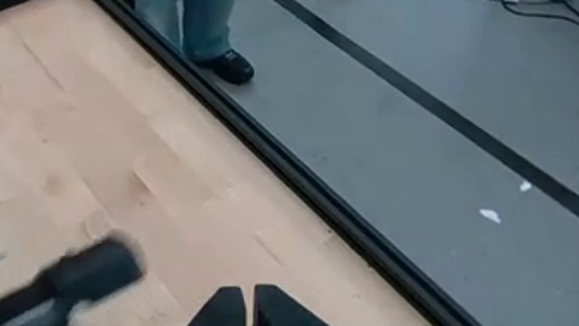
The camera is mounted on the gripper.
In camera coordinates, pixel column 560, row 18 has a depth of 2.39 metres.
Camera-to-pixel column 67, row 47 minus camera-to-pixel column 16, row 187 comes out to 0.15 metres.
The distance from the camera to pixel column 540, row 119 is 1.97 metres.
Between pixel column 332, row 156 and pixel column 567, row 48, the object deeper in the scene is pixel column 567, row 48.
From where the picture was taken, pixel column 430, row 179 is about 1.74 metres away.
